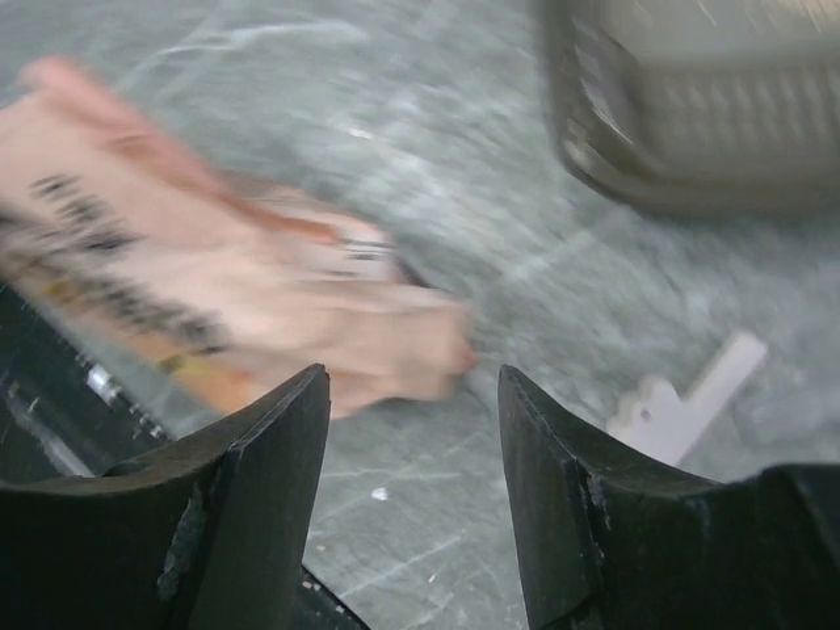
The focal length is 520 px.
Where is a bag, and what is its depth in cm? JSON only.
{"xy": [231, 278], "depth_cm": 18.2}
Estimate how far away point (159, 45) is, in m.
0.391
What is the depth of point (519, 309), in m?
0.330
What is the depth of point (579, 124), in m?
0.260
